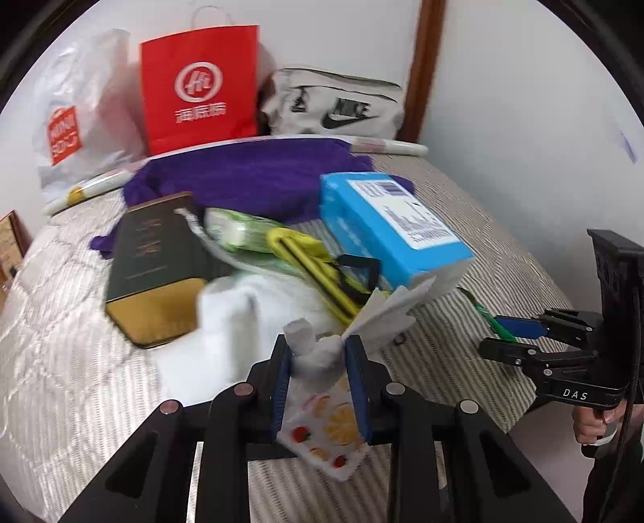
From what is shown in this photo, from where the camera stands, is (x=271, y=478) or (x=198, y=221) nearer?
(x=271, y=478)

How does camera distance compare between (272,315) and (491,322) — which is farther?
(491,322)

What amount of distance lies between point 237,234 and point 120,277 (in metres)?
0.09

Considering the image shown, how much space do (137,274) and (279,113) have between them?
0.46 metres

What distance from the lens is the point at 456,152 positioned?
1.839 ft

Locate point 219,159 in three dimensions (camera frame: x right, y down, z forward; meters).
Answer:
(-0.168, -0.203, 0.360)

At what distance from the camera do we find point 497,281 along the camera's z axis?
0.27 meters

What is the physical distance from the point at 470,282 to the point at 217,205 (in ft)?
0.99

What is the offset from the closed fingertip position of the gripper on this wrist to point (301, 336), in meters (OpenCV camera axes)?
(-0.008, -0.008, -0.018)

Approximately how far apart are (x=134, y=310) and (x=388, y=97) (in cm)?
63.7

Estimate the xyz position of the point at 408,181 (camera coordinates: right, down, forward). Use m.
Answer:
(0.129, -0.139, 0.315)

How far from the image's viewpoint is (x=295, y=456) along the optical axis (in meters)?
0.13

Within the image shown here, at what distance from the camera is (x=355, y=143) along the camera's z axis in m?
0.46

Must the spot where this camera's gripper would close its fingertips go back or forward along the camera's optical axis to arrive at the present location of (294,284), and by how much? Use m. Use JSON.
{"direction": "forward", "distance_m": 0.025}

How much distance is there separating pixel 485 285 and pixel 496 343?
12.6cm

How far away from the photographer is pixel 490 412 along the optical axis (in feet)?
0.51

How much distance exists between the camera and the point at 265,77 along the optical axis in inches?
15.82

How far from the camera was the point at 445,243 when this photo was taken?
19.7 cm

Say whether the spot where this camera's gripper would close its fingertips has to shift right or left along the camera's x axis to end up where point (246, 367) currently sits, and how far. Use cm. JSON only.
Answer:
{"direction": "left", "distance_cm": 4.0}

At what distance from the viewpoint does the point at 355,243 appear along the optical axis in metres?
0.23

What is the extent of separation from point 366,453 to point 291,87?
0.59 metres

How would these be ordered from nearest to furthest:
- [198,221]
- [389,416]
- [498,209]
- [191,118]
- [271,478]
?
[389,416] → [271,478] → [198,221] → [191,118] → [498,209]

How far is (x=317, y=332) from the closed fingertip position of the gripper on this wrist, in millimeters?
21

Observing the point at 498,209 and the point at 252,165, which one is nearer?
the point at 252,165

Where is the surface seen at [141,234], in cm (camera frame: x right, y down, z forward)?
(-14.0, -3.5, 15.7)

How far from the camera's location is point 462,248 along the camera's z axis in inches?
7.78

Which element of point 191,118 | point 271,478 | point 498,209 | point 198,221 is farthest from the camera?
point 498,209
